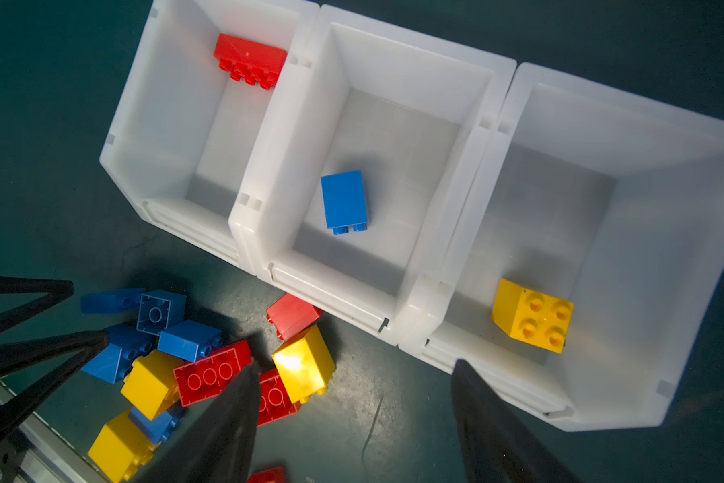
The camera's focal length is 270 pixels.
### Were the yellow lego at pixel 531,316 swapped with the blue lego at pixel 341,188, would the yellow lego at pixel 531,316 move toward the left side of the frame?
yes

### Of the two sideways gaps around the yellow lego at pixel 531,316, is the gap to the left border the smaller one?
no

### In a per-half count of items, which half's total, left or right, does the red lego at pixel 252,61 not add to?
right

